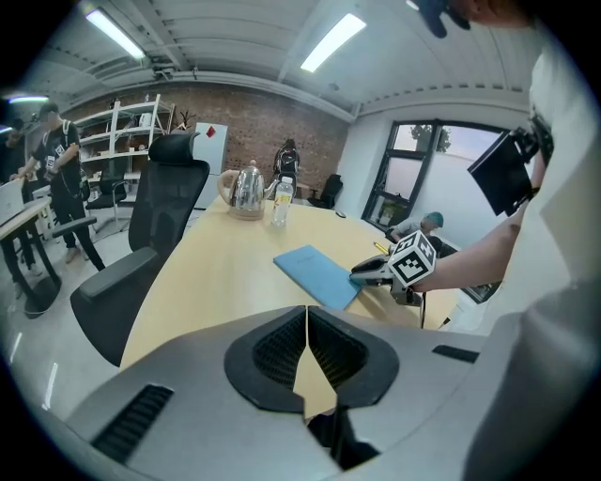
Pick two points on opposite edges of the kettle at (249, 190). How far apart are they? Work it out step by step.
Actual size ≈ 21.0 cm
Edge pixels: (240, 170), (262, 216)
Size in pixels = √((262 - 240)² + (216 - 170)²) = 51 px
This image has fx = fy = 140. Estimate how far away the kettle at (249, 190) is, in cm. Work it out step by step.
Distance = focal length · actual size / size in pixels = 140 · 21.0 / 51 = 57.6 cm
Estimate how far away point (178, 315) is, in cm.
17.2
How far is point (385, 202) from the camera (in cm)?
252.6
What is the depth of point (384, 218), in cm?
256.0
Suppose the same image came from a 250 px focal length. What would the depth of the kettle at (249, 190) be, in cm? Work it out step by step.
Distance = focal length · actual size / size in pixels = 250 · 21.0 / 51 = 102.9 cm
